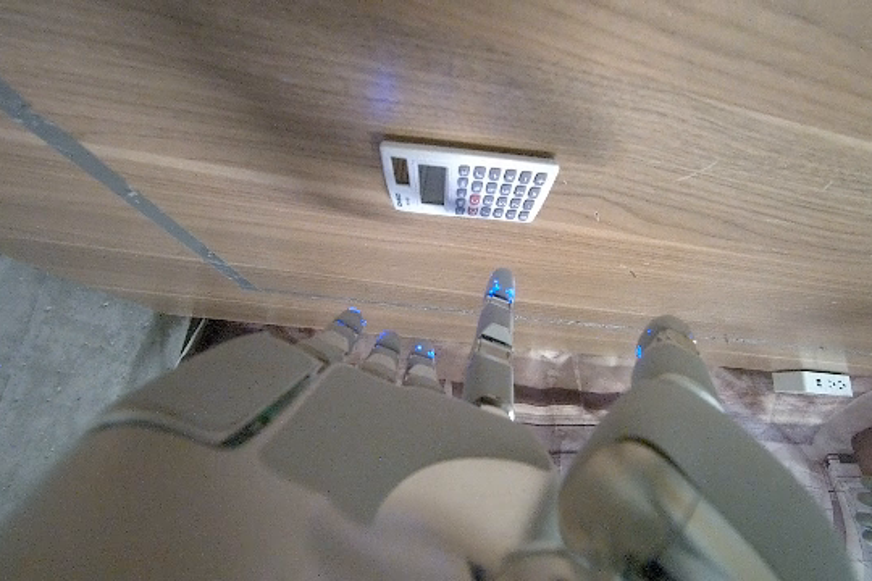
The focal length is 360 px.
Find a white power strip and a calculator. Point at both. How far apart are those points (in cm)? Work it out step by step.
White power strip: at (792, 381), depth ≈ 83.0 cm
Calculator: at (454, 183), depth ≈ 17.8 cm
Gap across the image ≈ 78.6 cm
Depth gap = 83.0 - 17.8 = 65.2 cm
Straight-line distance = √(gap across the image² + depth gap²) = √(78.6² + 65.2²) = 102.1 cm
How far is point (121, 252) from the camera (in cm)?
34.0
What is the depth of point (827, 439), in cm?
84.0
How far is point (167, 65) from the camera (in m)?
0.13
